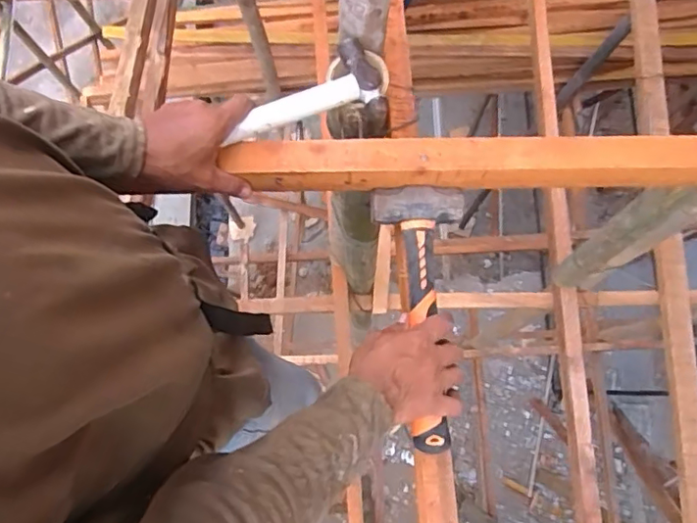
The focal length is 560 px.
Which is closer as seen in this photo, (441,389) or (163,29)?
(441,389)

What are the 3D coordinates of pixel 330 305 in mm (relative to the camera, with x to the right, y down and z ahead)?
(-50, 123, 1588)

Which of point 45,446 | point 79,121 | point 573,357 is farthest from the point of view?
point 573,357

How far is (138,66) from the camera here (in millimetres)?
1660

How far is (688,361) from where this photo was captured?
1459 millimetres

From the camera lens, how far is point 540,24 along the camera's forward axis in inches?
75.07

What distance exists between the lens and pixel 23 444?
20.5cm

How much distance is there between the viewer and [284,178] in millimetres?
617

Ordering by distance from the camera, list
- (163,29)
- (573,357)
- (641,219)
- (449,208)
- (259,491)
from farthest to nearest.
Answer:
(163,29) > (573,357) > (641,219) > (449,208) > (259,491)

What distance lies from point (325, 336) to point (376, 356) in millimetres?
1020

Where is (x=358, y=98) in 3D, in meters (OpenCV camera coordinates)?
(0.011, -0.182, 0.628)

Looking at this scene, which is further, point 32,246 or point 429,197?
point 429,197

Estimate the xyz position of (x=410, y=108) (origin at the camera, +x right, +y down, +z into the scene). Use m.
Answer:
(0.078, -0.193, 0.710)

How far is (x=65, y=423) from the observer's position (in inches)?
9.17

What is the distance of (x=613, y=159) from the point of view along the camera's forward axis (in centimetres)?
60.9

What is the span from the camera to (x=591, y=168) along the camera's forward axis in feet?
2.01

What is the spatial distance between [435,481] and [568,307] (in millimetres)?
978

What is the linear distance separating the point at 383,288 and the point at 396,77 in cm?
83.6

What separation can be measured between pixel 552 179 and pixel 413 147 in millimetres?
162

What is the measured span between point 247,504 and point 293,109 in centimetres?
39.8

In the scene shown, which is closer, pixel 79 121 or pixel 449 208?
pixel 79 121

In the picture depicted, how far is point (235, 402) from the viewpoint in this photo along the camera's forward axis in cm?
54.2

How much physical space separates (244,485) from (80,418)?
18.7 centimetres
